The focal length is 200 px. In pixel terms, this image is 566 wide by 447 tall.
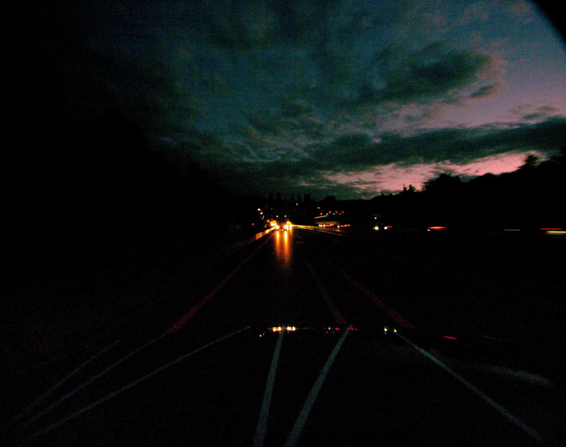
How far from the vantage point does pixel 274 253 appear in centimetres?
1121

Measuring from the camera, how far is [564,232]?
796 inches

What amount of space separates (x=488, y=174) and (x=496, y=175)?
1.55m

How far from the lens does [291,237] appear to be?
71.5 ft

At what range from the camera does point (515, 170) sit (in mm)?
38913

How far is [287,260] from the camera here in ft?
29.0

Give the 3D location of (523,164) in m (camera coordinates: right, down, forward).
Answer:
(45.45, -11.68, 37.66)

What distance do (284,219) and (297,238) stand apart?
26058mm

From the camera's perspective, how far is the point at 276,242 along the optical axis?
57.2 feet

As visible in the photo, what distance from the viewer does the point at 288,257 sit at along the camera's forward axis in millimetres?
9803

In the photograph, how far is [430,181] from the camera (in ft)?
223

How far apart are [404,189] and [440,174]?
1298 cm

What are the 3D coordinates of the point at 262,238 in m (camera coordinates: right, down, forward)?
(-2.48, 1.44, 22.96)

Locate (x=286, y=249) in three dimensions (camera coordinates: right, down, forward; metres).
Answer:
(0.18, 1.50, 12.65)

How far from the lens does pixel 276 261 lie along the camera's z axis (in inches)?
348
